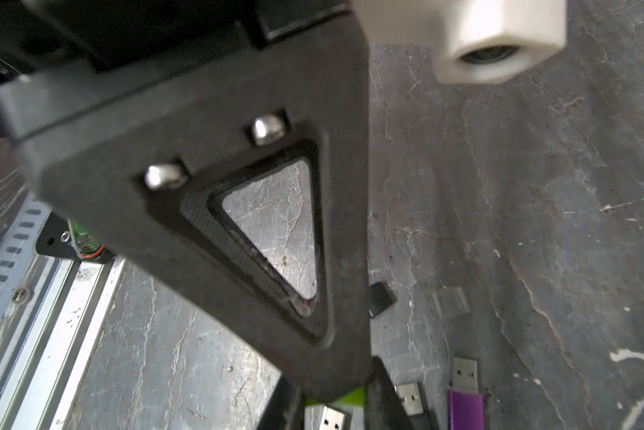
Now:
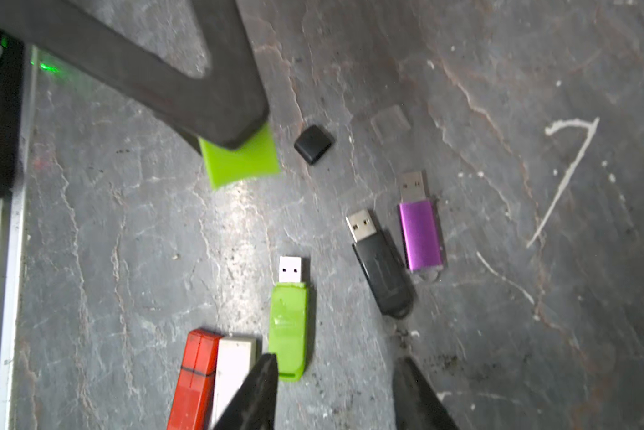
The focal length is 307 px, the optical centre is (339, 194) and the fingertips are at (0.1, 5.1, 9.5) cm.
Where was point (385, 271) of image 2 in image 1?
out of view
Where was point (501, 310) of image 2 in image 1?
out of view
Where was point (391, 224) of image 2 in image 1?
[438, 406]
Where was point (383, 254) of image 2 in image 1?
out of view
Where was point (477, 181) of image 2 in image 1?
[533, 388]
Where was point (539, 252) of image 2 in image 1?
out of view
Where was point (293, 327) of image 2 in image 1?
out of view
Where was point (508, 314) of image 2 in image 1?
out of view
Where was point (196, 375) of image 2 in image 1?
out of view
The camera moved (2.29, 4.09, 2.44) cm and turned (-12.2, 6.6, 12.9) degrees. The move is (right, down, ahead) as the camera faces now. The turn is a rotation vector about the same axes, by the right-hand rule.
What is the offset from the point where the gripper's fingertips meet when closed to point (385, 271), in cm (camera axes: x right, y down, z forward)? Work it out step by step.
Same point in image 1: out of view, so can't triangulate
Depth by eye ≈ 15.2 cm
Right of the camera ≈ 2.3 cm
Down from the camera ≈ 3.5 cm
From the fingertips = (right, down, depth) - fingertips = (2.3, 3.5, 15.2) - (0.1, 5.1, 9.5) = (2.2, -1.6, 5.7) cm
Between the fingers? no
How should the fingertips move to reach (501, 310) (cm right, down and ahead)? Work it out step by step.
Same point in image 1: out of view, so can't triangulate
Depth by eye ≈ 15.1 cm
Right of the camera ≈ 8.0 cm
Down from the camera ≈ 5.3 cm
From the fingertips = (right, down, depth) - fingertips = (8.0, 5.3, 15.1) - (0.1, 5.1, 9.5) = (7.9, 0.2, 5.6) cm
Between the fingers? no
